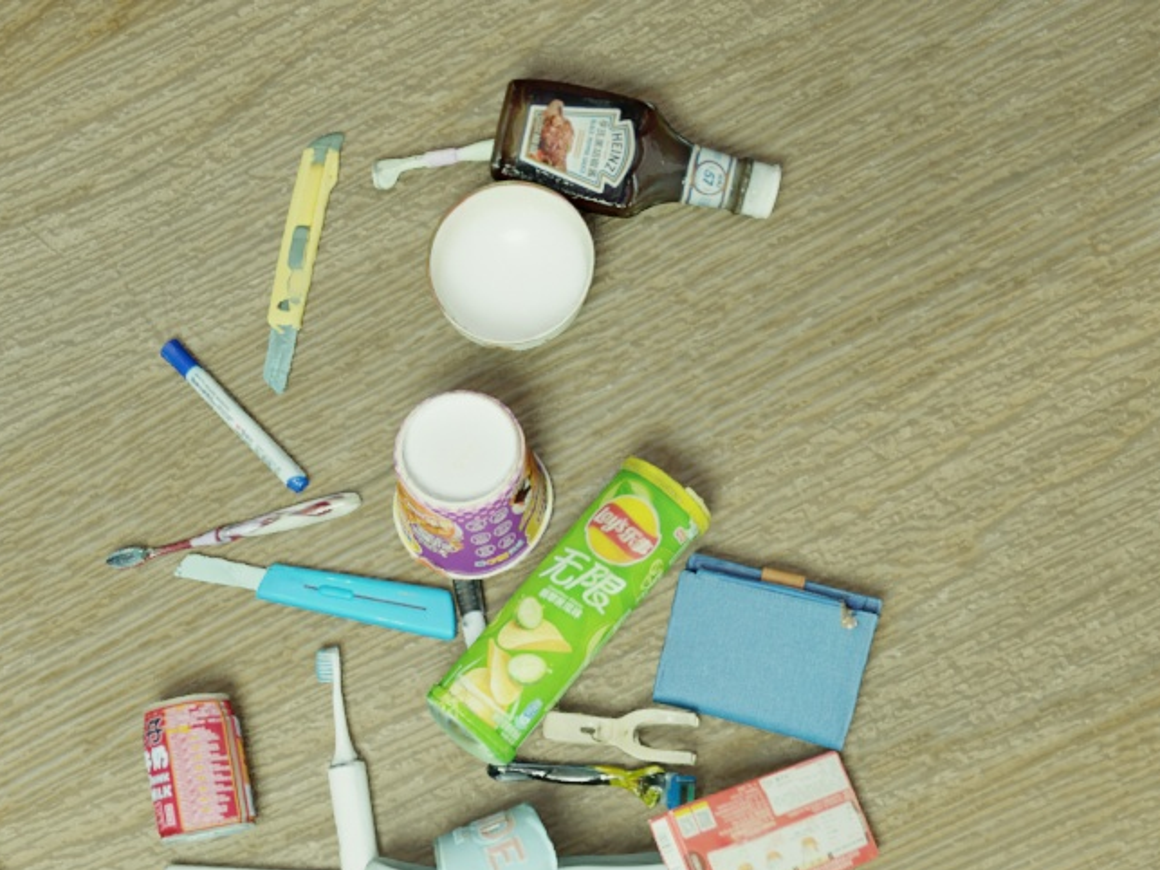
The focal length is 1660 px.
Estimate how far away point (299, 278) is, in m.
1.173
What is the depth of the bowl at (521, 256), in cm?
113.3
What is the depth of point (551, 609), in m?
1.051
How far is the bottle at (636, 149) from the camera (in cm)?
113.2
